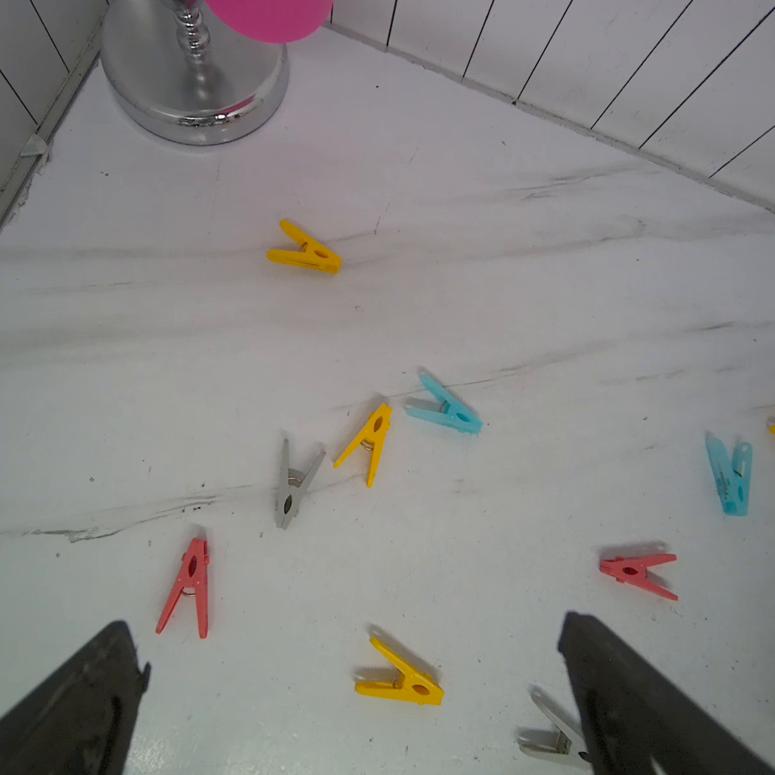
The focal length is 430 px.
With x set to the red clothespin located at (191, 579)'s center column, would img[:, x:] contain the yellow clip located at (316, 256)'s center?
yes

In image pixel coordinates, with x growing rightward, does the yellow clip located at (316, 256) have a larger x value than the red clothespin located at (191, 579)?
yes

